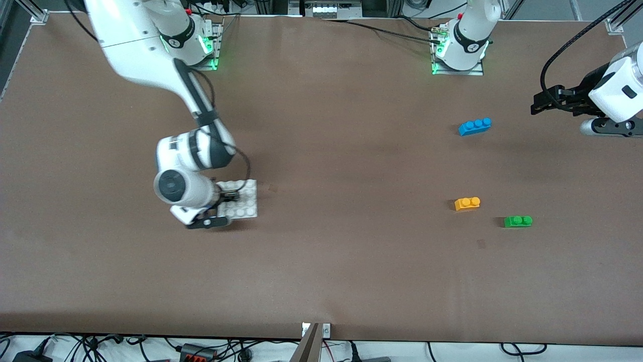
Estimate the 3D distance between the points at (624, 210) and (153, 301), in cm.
153.6
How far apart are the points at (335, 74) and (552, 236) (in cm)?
92.6
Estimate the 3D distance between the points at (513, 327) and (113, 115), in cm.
151.4
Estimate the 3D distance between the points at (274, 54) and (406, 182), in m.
0.710
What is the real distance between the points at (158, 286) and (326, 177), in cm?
62.6
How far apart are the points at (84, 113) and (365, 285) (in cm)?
117.8
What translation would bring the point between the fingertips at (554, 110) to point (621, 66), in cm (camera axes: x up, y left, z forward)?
2.1, 4.8, -20.7
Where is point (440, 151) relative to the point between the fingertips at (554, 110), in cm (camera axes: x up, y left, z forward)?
-4.6, 7.6, 45.7
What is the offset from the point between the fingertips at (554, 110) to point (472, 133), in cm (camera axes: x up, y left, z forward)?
1.7, -4.4, 46.9
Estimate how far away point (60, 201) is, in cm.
109.7
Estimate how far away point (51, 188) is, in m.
1.113
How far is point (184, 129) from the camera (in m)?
1.184
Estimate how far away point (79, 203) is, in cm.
109.6
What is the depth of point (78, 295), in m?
0.997
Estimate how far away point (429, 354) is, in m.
0.949
